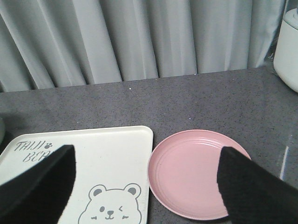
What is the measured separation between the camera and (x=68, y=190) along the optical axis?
0.109 metres

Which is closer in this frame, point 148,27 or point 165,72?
point 148,27

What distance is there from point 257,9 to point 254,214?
685mm

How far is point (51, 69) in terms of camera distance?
81.2 cm

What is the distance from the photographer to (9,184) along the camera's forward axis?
0.256ft

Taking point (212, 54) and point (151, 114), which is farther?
point (212, 54)

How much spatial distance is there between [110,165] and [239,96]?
387 millimetres

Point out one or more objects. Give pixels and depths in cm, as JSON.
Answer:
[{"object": "tray", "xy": [112, 149], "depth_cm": 54.0}, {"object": "pink plate", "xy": [195, 173], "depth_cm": 45.2}]

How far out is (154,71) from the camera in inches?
30.31

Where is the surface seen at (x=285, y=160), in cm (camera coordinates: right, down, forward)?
(26.8, 10.8, 45.6)

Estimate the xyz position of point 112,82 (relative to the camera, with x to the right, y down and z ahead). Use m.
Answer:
(-0.125, -0.078, 0.803)

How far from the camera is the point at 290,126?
0.522 m

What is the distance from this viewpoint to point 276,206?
7.3 cm

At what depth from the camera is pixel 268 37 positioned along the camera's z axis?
2.209ft

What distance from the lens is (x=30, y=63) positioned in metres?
0.774

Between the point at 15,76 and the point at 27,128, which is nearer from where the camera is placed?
the point at 27,128

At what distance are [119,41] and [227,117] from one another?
39.7 cm

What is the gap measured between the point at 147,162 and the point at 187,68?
0.395m
